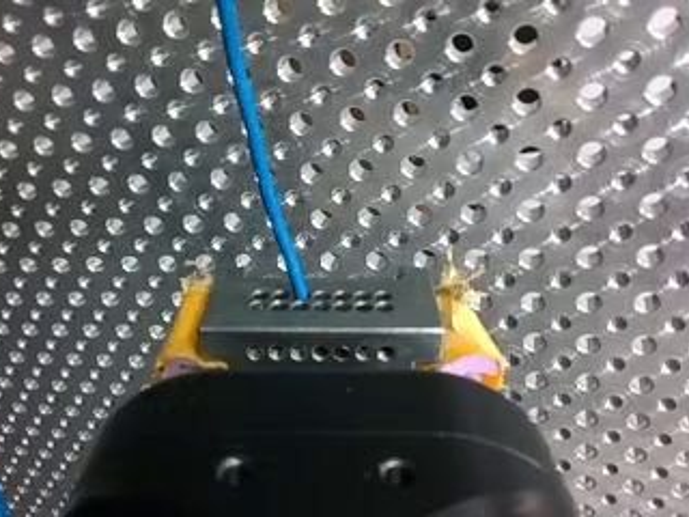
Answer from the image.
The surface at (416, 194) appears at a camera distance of 246 mm.
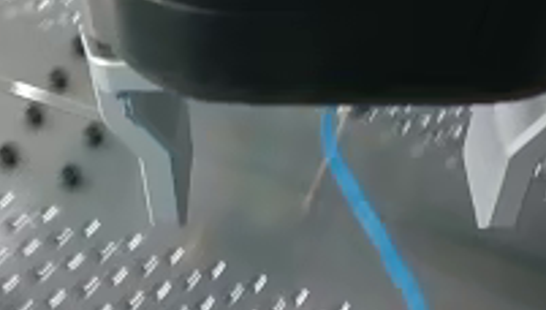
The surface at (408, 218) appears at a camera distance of 427 mm.
